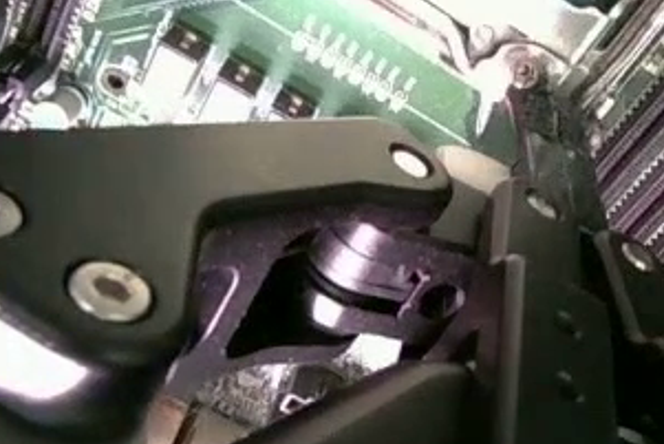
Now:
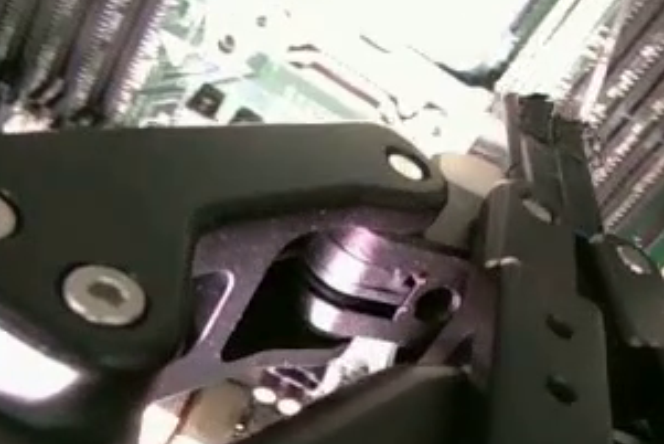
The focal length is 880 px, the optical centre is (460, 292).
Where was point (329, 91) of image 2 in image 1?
[367, 18]
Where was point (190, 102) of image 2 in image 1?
[167, 38]
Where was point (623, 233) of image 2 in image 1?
out of view
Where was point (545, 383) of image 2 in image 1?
on the gripper
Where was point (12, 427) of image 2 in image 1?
on the gripper
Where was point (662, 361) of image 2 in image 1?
on the gripper
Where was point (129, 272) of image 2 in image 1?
on the gripper
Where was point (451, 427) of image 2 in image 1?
on the gripper
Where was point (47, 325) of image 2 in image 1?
on the gripper
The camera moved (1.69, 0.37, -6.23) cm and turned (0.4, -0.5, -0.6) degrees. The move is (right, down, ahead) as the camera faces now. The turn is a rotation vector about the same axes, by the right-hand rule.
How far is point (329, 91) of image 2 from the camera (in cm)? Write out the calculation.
In image 1: (367, 18)
Lens distortion: small
Corrected for the turn = (367, 18) rotated by (-0.4, 0.5, 0.6) degrees = (378, 24)
Shift in y = 24 - 91 = -67 px
Pixels from centre = 24 - 292 = -268 px
Depth = (focal length * move down - pixels from centre * move ahead) / shift = (880 * 0.37 - (-268) * (-6.23)) / (-67) = (325.6 - 1669.64) / (-67) = -1344.04 / (-67) = 20.1 cm
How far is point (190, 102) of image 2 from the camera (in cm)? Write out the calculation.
In image 1: (167, 38)
Lens distortion: small
Corrected for the turn = (167, 38) rotated by (-0.4, 0.5, 0.6) degrees = (179, 42)
Shift in y = 42 - 102 = -60 px
Pixels from centre = 42 - 292 = -250 px
Depth = (focal length * move down - pixels from centre * move ahead) / shift = (880 * 0.37 - (-250) * (-6.23)) / (-60) = (325.6 - 1557.5) / (-60) = -1231.9 / (-60) = 20.5 cm
